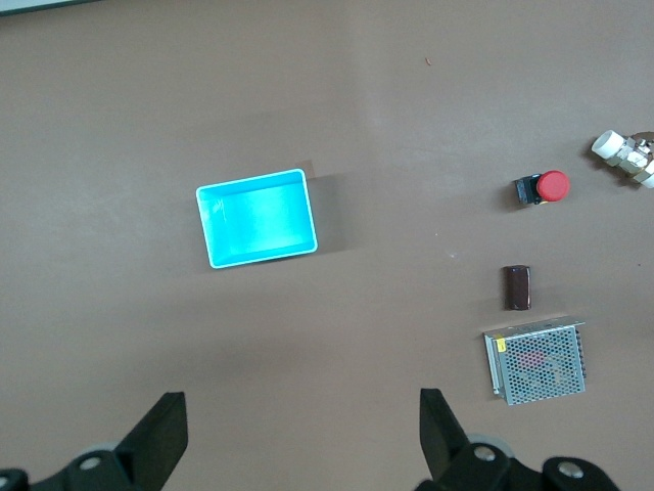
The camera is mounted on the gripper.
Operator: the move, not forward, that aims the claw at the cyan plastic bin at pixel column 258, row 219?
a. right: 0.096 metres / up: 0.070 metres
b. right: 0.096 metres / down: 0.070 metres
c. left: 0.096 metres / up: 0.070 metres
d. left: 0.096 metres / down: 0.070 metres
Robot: c
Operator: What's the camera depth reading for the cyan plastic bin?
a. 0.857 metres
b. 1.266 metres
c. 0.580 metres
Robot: c
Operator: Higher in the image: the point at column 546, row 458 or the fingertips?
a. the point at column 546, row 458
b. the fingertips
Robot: b
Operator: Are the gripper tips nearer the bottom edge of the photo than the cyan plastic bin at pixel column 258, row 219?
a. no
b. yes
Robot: b
